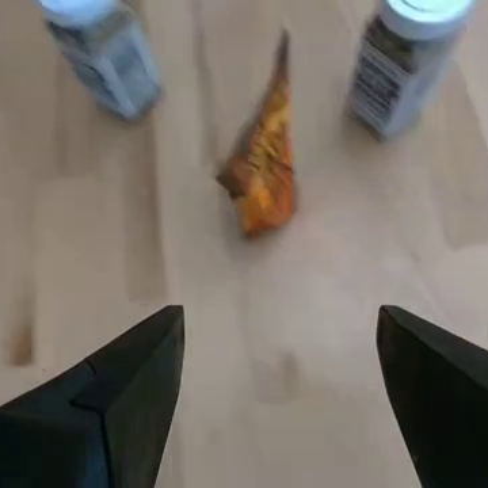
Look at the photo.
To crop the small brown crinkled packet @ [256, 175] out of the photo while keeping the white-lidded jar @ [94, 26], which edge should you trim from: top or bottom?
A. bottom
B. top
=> A
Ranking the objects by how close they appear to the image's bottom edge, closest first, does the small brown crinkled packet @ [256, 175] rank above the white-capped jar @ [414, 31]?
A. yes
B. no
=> A
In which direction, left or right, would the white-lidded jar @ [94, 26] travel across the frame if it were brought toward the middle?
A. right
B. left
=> A
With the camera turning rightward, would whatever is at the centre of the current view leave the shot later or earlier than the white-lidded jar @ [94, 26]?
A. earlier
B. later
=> B
